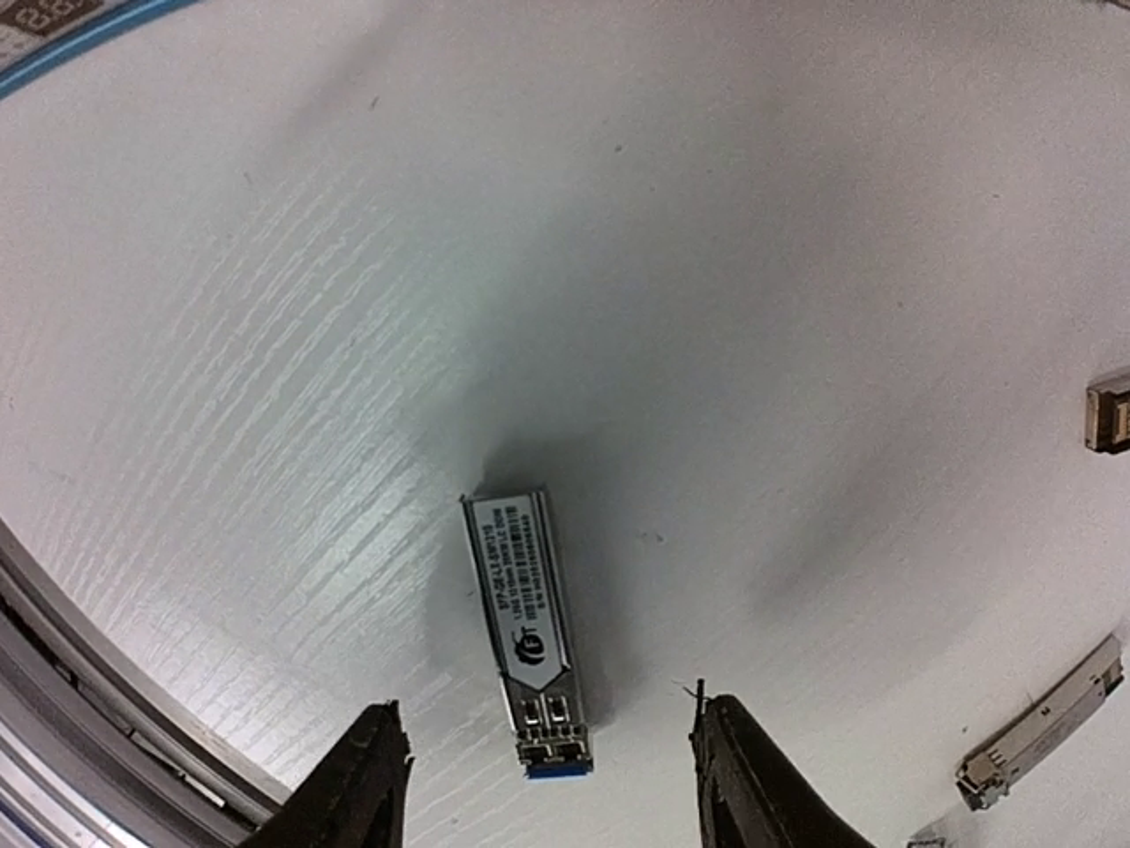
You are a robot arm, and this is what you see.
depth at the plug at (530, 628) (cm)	10
